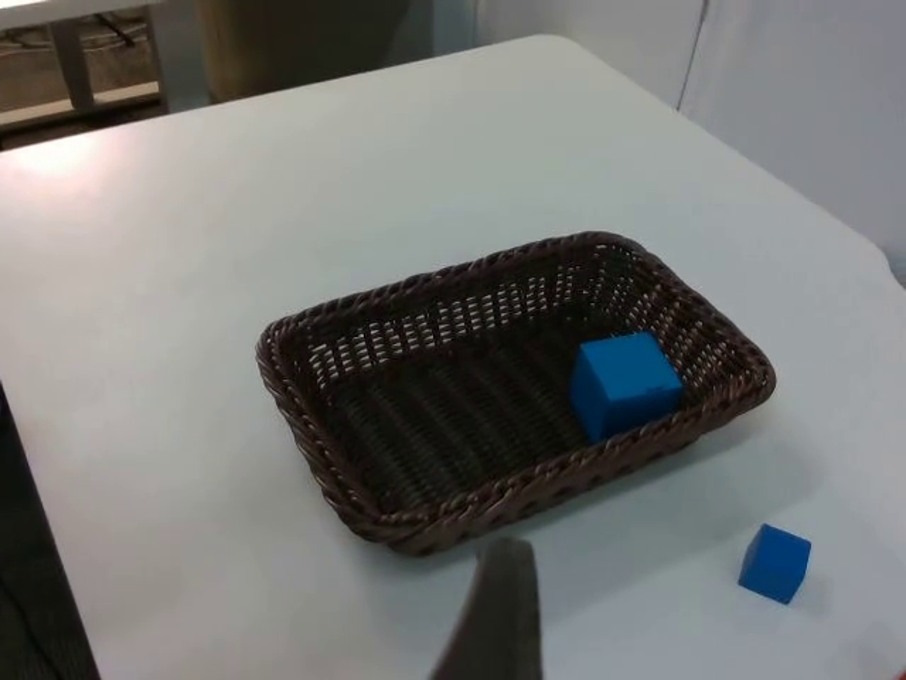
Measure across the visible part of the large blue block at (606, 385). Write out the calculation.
Real size ≈ 6.9 cm
Endpoints: (571, 400), (668, 362)
Size in the image = √((668 − 571)² + (400 − 362)²) = 104 px
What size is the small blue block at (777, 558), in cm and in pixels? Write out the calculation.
Real size ≈ 4.0 cm
Endpoints: (762, 596), (788, 533)
Size in the image = √((788 − 762)² + (596 − 533)²) = 68 px
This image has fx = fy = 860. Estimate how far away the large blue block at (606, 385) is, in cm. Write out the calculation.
Depth = focal length × real size ÷ size in the image = 860 × 6.9 ÷ 104 = 57.1 cm
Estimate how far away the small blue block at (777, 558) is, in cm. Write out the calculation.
Depth = focal length × real size ÷ size in the image = 860 × 4.0 ÷ 68 = 50.6 cm
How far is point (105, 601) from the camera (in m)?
0.476
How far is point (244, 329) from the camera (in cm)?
63.9
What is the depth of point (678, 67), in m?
0.917
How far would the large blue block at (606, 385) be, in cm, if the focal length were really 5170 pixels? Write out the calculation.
Depth = focal length × real size ÷ size in the image = 5170 × 6.9 ÷ 104 = 343.0 cm
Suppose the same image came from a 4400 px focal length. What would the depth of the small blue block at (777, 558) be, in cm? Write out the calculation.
Depth = focal length × real size ÷ size in the image = 4400 × 4.0 ÷ 68 = 258.8 cm
